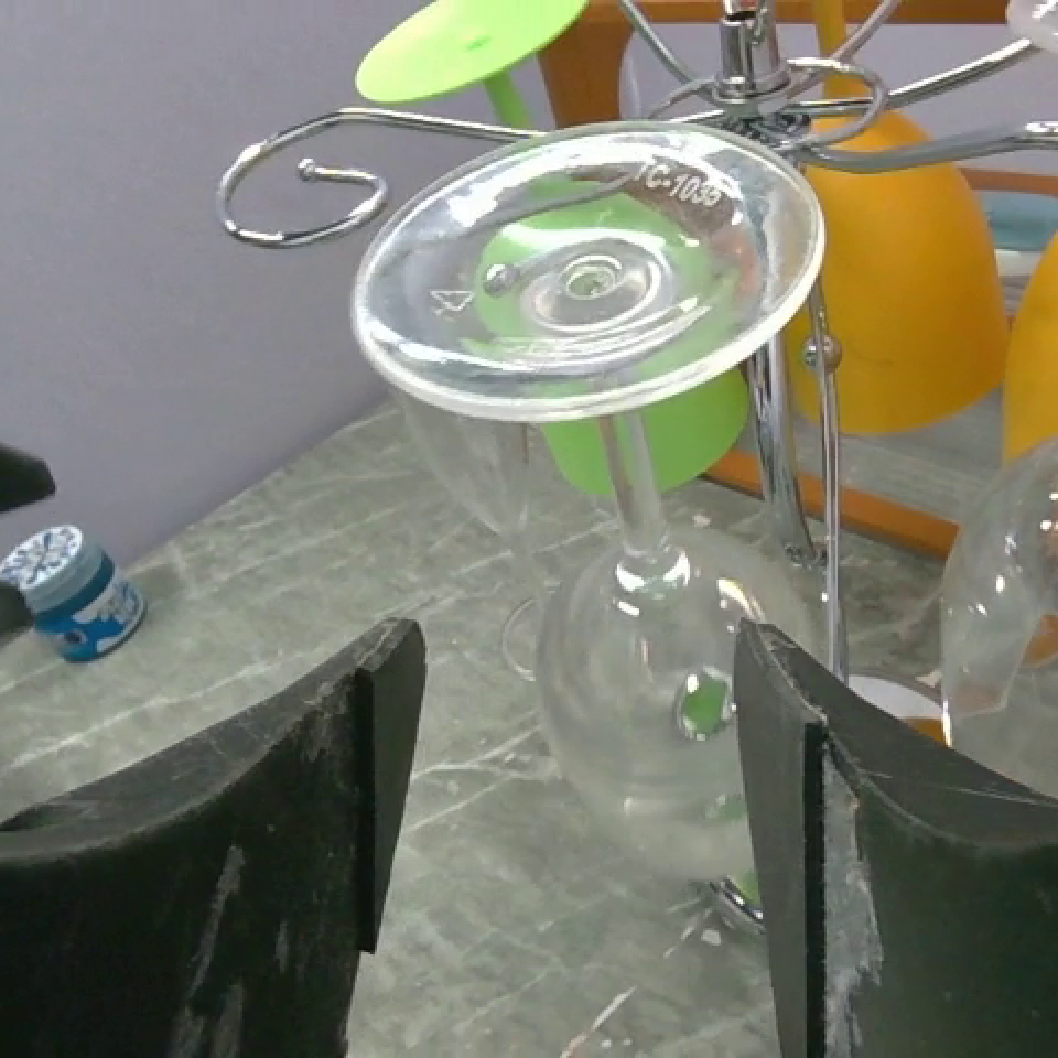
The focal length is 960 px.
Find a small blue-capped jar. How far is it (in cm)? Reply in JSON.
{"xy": [73, 594], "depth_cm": 60.8}
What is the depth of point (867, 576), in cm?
53.0
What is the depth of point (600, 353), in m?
0.129
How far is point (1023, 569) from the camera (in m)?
0.205
